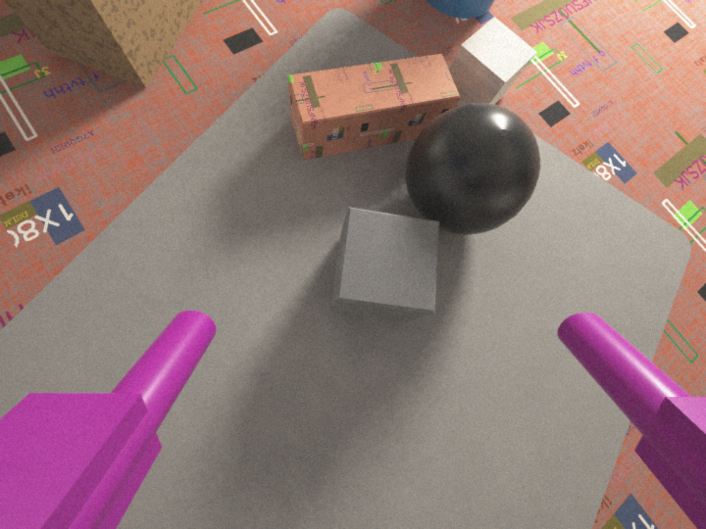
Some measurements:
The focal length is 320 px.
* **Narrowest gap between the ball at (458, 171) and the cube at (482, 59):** 3.3 centimetres
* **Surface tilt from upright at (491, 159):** 67°
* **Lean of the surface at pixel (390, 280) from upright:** 90°
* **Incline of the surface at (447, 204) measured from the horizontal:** 70°
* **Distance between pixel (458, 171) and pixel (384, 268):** 5.4 centimetres
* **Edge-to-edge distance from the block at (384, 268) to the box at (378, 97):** 5.3 centimetres
